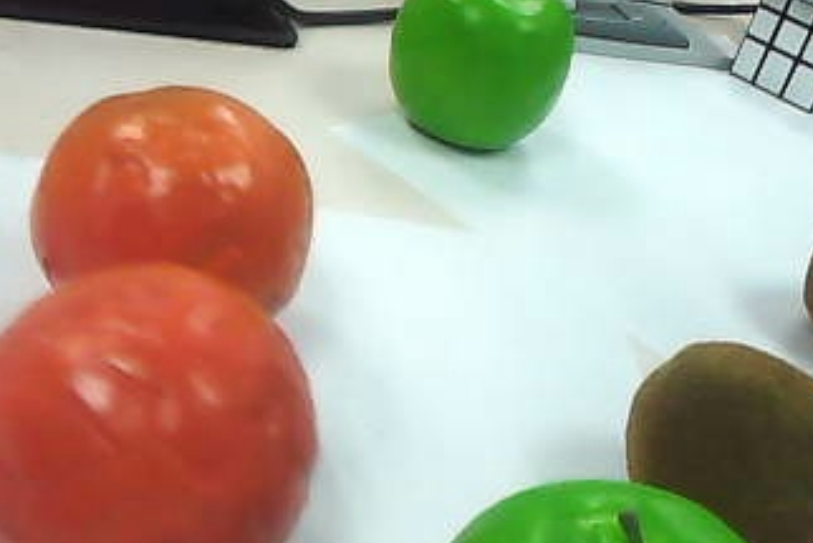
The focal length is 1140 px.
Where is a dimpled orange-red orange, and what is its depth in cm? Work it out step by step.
Pixel: (167, 173)
Endpoints: (40, 175), (311, 207)
Size in pixels = sqrt((311 - 40)^2 + (207 - 175)^2) = 273 px
Real size ≈ 7.3 cm
Depth = focal length * real size / size in pixels = 1140 * 7.3 / 273 = 30.5 cm
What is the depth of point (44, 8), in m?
0.509
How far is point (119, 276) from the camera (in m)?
0.257
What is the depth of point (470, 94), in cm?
48.6
